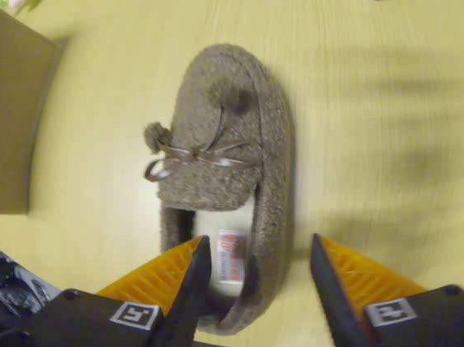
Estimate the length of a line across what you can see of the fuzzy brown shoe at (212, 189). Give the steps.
Real span ≈ 8.3 cm
Edges: (158, 191), (287, 188)
Span in the image = √((287 − 158)² + (191 − 188)²) = 129 px
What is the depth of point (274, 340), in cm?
18.4
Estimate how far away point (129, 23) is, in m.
0.28
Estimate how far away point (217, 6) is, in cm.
27.0
